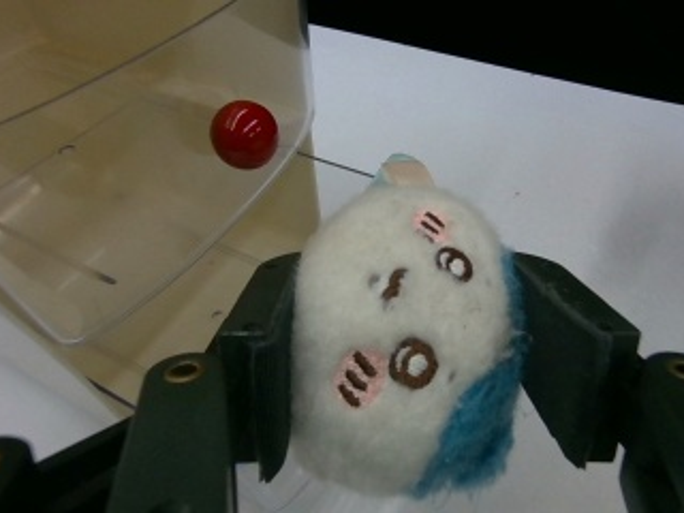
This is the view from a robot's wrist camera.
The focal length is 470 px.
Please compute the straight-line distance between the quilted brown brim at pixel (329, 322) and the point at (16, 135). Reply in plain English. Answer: No quilted brown brim in view, so I can't say.
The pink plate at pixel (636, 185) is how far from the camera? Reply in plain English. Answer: This photo doesn't show any pink plate.
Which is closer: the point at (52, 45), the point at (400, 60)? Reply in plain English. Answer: Should be the point at (52, 45).
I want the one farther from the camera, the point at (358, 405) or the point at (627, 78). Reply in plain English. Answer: The point at (627, 78), it's more distant.
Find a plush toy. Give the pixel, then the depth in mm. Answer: (407, 353), 77 millimeters
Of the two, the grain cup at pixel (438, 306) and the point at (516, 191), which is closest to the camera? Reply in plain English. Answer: I don't see any grain cup in this image.
